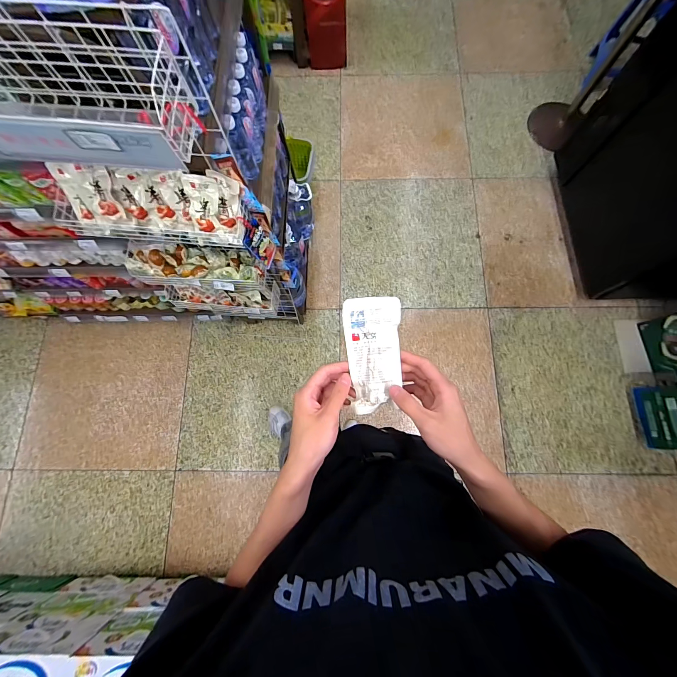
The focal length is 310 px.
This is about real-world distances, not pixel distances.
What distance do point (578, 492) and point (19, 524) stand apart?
8.487ft

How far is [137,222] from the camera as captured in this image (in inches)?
27.44

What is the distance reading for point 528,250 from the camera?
1.76 meters

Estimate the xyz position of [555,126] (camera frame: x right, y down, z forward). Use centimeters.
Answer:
(125.4, -122.6, 180.2)

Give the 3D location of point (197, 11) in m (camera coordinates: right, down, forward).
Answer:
(-0.289, -0.668, 0.639)

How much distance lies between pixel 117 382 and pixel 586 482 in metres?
2.36

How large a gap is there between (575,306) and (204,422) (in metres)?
2.05

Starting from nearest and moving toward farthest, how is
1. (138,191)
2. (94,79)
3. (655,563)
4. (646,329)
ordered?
(94,79) → (138,191) → (655,563) → (646,329)

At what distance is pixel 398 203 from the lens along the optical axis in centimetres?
184.9

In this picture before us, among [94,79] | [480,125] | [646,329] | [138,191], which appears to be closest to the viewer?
[94,79]

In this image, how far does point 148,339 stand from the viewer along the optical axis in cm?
165.8

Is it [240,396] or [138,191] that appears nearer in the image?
[138,191]

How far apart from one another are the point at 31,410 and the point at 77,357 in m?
0.33

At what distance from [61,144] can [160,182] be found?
0.21m

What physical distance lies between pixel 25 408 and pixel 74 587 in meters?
0.90

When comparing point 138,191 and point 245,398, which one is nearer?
point 138,191

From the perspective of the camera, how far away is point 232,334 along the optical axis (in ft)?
5.46

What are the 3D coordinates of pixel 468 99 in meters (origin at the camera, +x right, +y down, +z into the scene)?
(0.808, -1.485, 1.944)

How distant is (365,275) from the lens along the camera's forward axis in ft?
5.78

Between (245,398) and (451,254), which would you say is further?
(451,254)

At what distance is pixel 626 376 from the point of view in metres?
1.64

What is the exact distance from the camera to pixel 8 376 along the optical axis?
159.1cm

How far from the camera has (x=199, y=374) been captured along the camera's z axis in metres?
1.62
